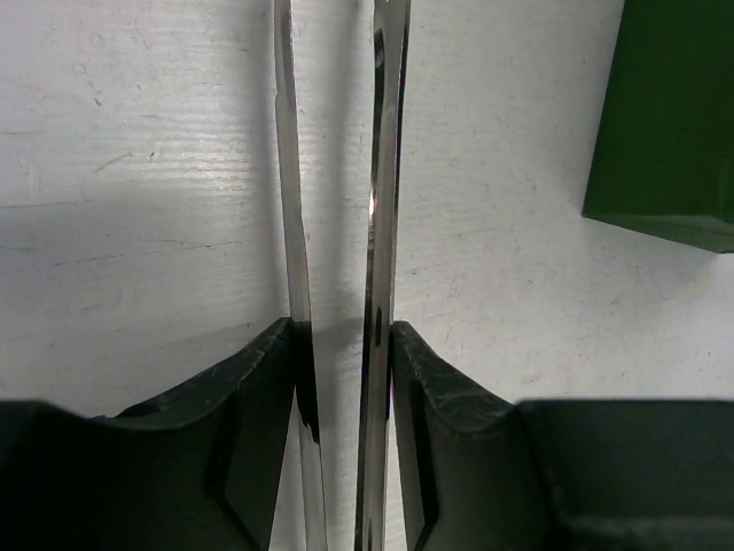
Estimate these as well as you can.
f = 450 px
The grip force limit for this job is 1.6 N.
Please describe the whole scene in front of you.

Two narrow, reflective metal strips stretch from the top of the view to the bottom, passing between two black gripper fingers. A dark green, box-shaped object is partly visible at the upper right. Everything is set against a worn, whitish surface marked with scratches and soft shadows.

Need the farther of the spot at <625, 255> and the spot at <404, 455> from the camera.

The spot at <625, 255>

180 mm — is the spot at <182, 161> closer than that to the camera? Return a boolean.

True

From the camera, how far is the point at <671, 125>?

~169 mm

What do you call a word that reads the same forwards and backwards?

A palindrome

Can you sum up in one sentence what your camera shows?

Two long, shiny metal strips run between a pair of black gripper fingers above a pale, scratched surface, with a dark green boxy object at the right.

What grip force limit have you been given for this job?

1.6 N

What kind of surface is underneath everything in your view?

It is a whitish, flat surface with scratches and small marks.

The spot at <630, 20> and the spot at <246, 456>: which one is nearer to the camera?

The spot at <246, 456>

